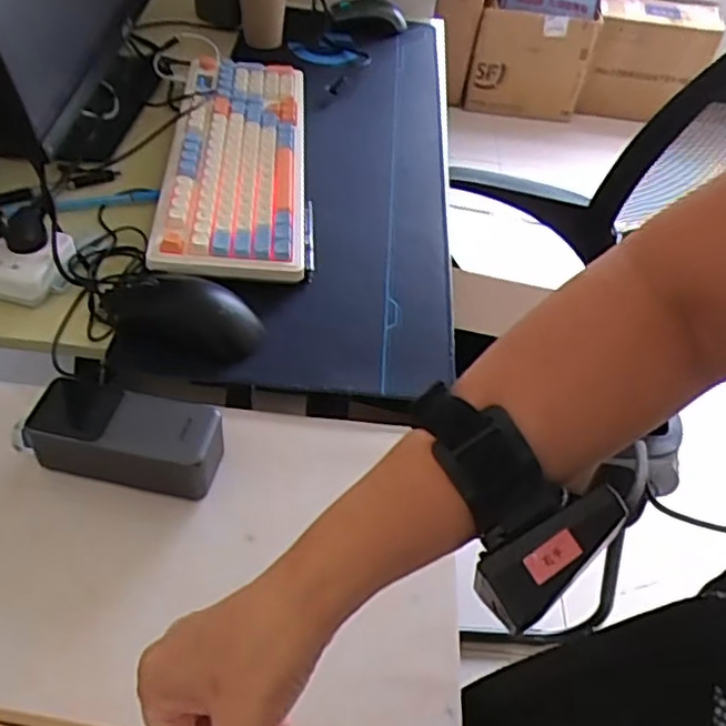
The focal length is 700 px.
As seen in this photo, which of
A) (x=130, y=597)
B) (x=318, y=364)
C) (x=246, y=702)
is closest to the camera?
(x=246, y=702)

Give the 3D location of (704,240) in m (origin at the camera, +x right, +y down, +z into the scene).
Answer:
(0.133, -0.048, 0.273)

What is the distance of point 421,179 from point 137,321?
0.395m

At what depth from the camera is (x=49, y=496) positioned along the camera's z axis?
1.682ft

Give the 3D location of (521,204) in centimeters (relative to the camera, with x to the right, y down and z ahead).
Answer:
(25.8, -25.8, 113.9)

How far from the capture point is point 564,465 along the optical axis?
11.89 inches

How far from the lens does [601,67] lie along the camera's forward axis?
239.0cm

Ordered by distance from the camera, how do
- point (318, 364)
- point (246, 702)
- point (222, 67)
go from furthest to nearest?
point (222, 67) > point (318, 364) > point (246, 702)

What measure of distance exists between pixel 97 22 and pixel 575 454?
747 mm

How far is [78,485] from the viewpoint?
518mm

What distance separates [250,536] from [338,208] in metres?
0.397

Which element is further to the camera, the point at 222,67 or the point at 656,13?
the point at 656,13

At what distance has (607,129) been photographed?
254.6 centimetres

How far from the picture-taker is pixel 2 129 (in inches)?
29.71

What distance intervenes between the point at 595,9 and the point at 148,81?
6.507 ft

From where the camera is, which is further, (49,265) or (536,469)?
(49,265)

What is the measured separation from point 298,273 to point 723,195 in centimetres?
43.3

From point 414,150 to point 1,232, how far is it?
0.480 meters

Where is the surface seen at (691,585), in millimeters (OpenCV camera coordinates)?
(275, 186, 586)

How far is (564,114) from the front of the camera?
8.445 ft

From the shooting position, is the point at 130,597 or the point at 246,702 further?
the point at 130,597

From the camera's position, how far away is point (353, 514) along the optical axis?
296mm

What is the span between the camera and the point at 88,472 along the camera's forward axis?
517 millimetres
